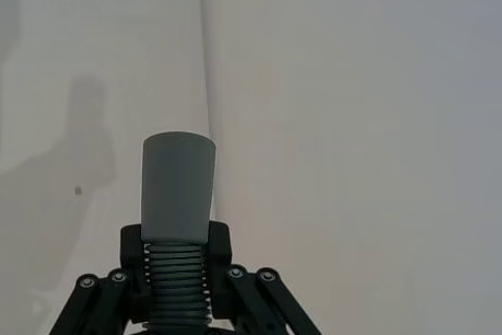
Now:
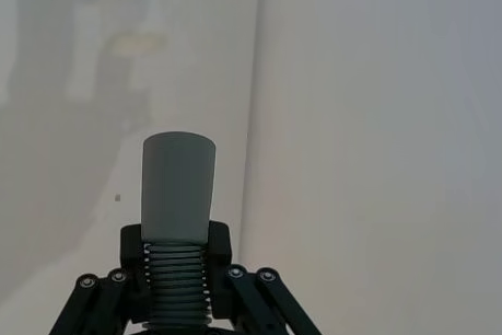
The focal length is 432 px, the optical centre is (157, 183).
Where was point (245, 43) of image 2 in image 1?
[193, 5]
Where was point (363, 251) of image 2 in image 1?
[348, 212]
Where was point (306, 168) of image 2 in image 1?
[272, 137]
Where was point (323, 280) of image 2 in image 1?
[310, 252]
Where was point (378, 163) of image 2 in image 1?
[348, 117]
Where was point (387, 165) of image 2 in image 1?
[358, 117]
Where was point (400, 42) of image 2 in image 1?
out of view
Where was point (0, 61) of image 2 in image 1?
out of view
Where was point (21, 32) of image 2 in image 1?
out of view
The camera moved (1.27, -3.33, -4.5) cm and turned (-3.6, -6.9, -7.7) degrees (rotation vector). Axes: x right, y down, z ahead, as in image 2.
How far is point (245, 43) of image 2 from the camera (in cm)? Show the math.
In image 1: (193, 5)
Lens distortion: small
Corrected for the turn = (193, 5) rotated by (3.6, 6.9, 7.7) degrees = (275, -21)
Disparity in y = -21 - 43 = -64 px
Pixels from centre = -21 - 183 = -204 px
Depth = (focal length * move down - pixels from centre * move ahead) / disparity = (432 * (-3.33) - (-204) * (-4.5)) / (-64) = (-1438.56 - 918) / (-64) = -2356.56 / (-64) = 36.8 cm
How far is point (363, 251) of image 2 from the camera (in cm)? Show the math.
In image 1: (348, 212)
Lens distortion: small
Corrected for the turn = (348, 212) rotated by (3.6, 6.9, 7.7) degrees = (409, 216)
Disparity in x = 409 - 363 = 46 px
Pixels from centre = 409 - 157 = 252 px
Depth = (focal length * move right - pixels from centre * move ahead) / disparity = (432 * 1.27 - 252 * (-4.5)) / 46 = (548.64 - (-1134)) / 46 = 1682.64 / 46 = 36.6 cm
